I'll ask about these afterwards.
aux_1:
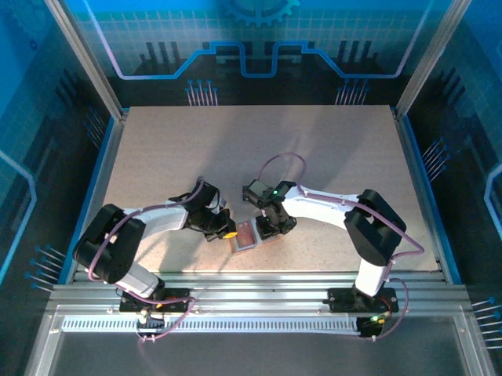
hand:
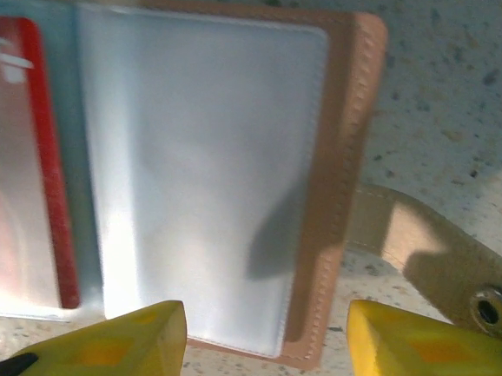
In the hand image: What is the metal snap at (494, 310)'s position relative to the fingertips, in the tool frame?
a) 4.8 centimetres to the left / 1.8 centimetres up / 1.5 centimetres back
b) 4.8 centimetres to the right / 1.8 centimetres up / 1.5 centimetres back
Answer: b
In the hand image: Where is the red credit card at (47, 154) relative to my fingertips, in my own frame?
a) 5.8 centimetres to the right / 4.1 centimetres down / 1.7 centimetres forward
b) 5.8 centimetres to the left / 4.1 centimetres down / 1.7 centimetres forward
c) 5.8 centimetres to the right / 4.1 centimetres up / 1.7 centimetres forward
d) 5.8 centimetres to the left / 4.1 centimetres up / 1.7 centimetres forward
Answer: d
